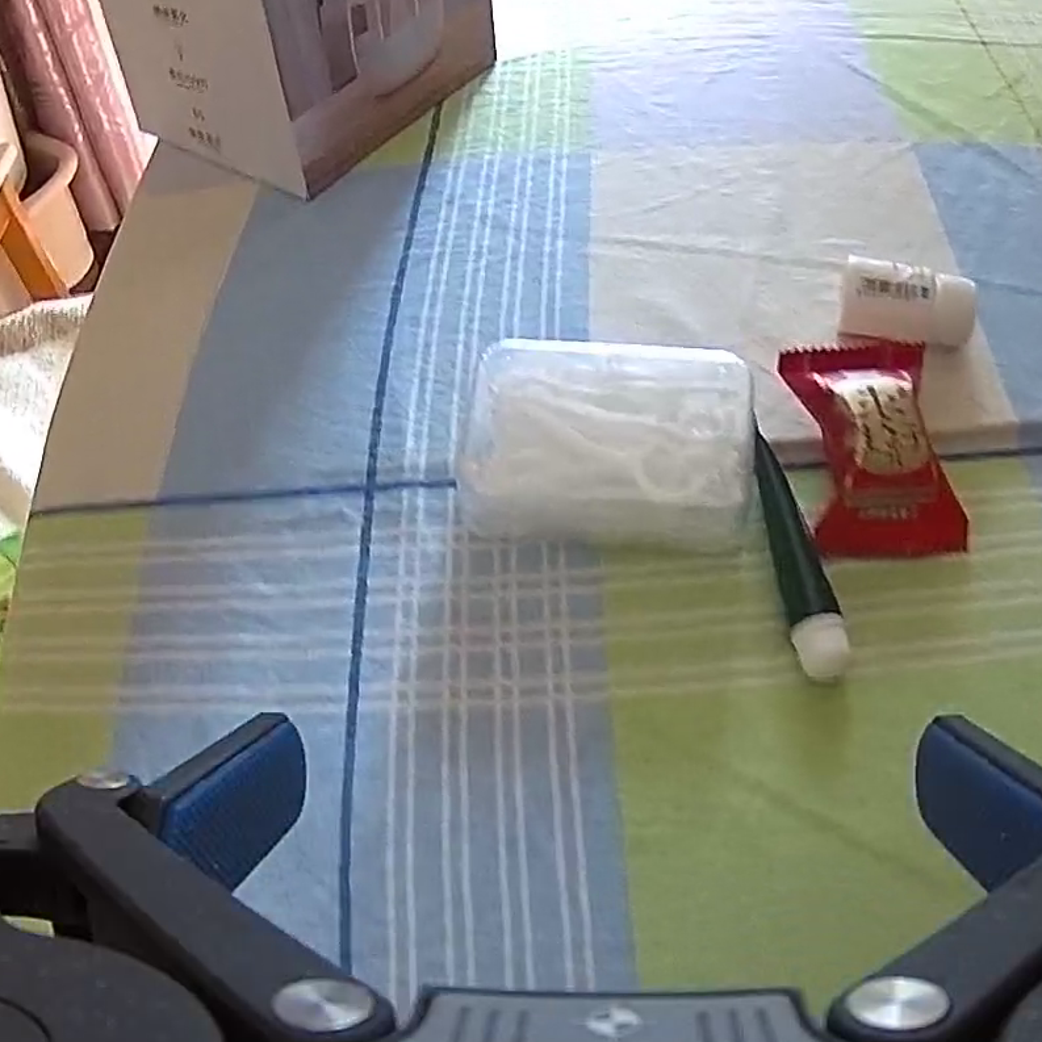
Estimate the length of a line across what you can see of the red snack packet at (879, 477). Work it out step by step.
True size ≈ 6.8 cm
Opposite edges: (850, 346), (897, 557)
Apparent size = √((897 - 850)² + (557 - 346)²) = 216 px
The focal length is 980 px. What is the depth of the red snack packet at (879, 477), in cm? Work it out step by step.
Depth = focal length · true size / apparent size = 980 · 6.8 / 216 = 30.9 cm
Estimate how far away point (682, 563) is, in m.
0.28
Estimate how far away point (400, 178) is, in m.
0.39
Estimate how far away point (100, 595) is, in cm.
28.0
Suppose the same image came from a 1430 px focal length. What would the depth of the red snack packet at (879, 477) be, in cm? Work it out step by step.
Depth = focal length · true size / apparent size = 1430 · 6.8 / 216 = 45.0 cm
